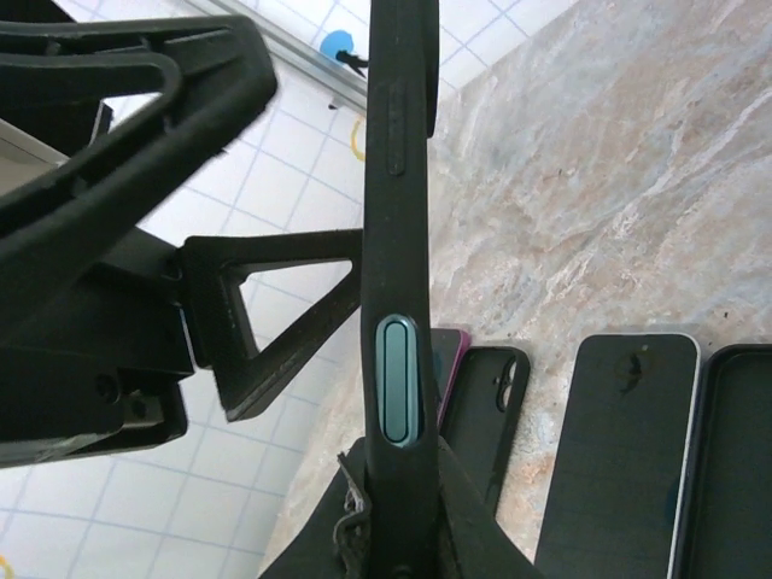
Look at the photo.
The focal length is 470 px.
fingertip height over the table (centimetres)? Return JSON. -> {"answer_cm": 16.8}
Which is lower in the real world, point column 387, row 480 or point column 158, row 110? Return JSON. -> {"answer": "point column 387, row 480"}
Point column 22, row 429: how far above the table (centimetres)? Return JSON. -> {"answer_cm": 23.4}
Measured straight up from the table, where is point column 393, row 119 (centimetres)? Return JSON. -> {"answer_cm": 20.0}
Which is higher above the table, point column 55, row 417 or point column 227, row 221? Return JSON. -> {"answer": "point column 55, row 417"}
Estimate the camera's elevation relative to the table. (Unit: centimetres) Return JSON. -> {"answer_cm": 21.9}
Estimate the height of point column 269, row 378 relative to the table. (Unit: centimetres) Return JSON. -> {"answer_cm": 18.2}
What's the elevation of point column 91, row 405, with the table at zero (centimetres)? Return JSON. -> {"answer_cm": 22.6}
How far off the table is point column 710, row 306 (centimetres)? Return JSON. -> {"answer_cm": 0.0}
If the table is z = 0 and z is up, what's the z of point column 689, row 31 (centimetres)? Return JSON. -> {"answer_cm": 0.0}
